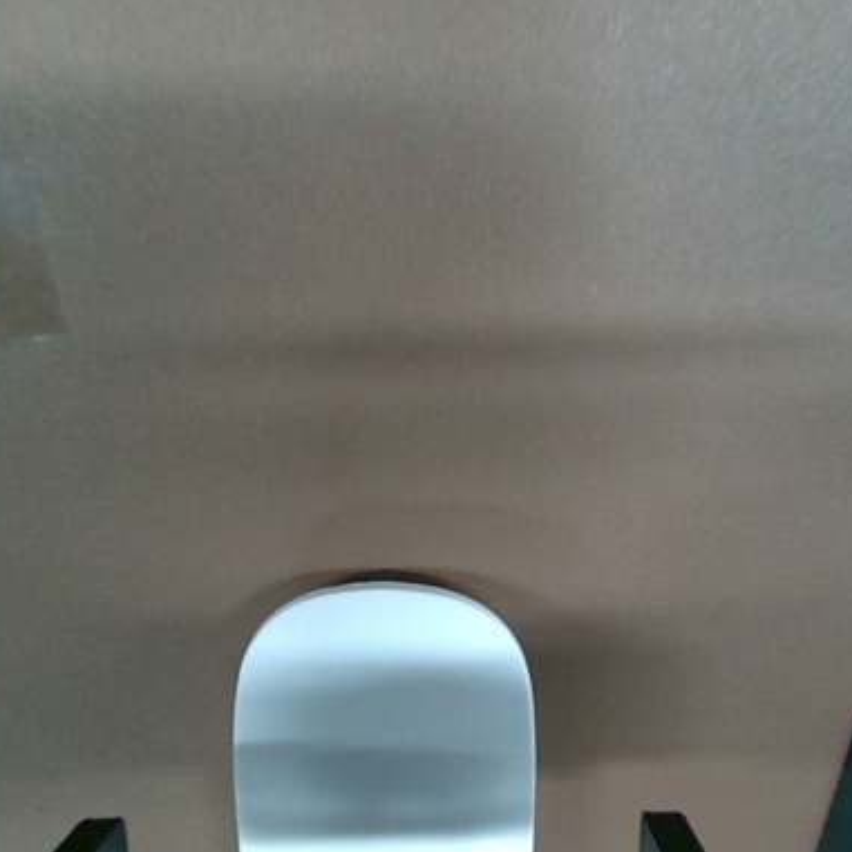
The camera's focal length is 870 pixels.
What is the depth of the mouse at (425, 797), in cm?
17.5
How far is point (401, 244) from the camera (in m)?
0.146
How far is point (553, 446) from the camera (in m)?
0.160
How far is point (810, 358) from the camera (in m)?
0.154
